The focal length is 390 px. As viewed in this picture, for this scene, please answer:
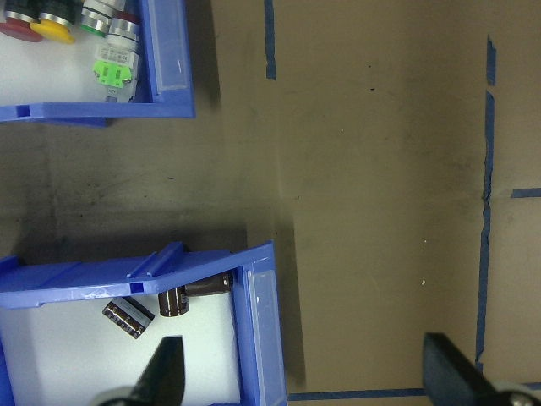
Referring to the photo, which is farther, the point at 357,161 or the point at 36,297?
the point at 357,161

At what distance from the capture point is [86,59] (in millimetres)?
405

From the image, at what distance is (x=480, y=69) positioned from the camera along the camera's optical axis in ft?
1.38

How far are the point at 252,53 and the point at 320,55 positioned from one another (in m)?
0.07

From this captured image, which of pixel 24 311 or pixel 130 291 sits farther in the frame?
pixel 24 311

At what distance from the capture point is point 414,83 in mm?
422

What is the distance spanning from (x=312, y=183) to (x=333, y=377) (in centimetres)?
23.6

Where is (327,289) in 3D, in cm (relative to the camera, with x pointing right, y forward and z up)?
(6.2, 45.5, -10.1)

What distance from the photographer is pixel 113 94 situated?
14.39 inches

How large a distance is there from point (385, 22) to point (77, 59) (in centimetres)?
32.6

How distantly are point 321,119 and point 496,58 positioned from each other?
198 millimetres

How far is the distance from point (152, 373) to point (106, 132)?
1.197ft

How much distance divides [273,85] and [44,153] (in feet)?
0.86

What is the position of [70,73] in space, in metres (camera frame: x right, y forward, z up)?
(-0.213, 0.409, 0.136)

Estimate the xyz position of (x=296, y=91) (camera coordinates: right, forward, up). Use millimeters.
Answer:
(24, 422, 119)

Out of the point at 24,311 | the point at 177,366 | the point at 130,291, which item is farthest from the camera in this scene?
the point at 24,311

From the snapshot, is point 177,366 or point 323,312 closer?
point 177,366

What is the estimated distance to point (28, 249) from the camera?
44.5cm

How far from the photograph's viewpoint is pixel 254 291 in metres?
0.39

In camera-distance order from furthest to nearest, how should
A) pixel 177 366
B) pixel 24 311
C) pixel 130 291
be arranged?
pixel 24 311
pixel 130 291
pixel 177 366

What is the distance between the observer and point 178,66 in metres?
0.36

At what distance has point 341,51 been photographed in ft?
1.37

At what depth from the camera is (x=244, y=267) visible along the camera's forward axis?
1.242 feet
